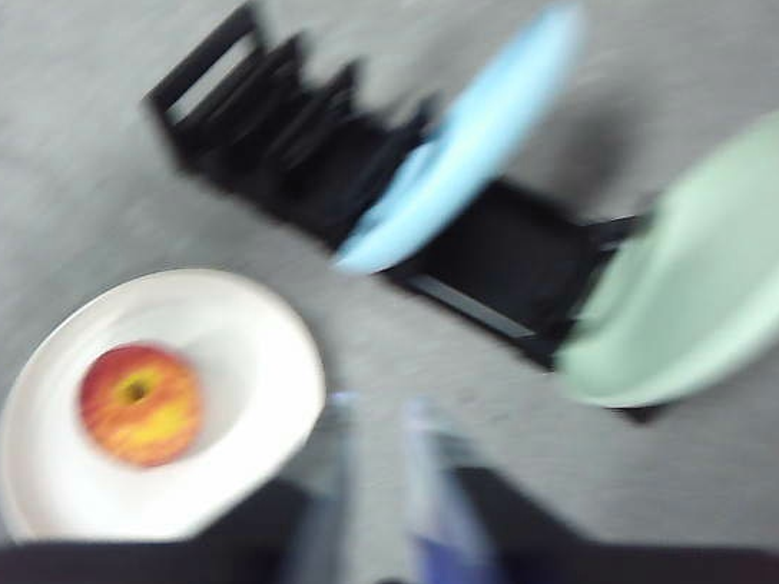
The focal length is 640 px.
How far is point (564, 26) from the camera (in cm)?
32.4
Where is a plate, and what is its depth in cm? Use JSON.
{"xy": [251, 351], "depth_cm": 44.6}
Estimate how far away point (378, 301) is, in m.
0.468
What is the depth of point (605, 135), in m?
0.525
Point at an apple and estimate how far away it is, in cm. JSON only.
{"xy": [139, 401], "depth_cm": 37.0}
